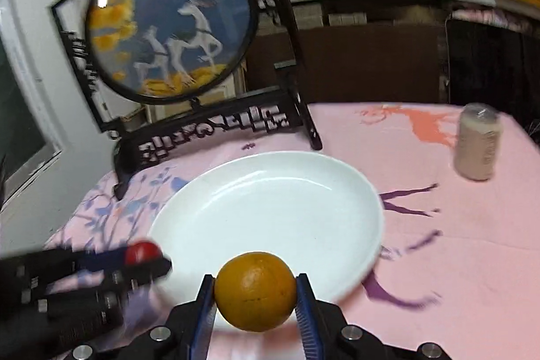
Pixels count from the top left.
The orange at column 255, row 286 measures 34mm across.
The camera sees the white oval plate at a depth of 308mm.
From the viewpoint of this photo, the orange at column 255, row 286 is 104mm away.
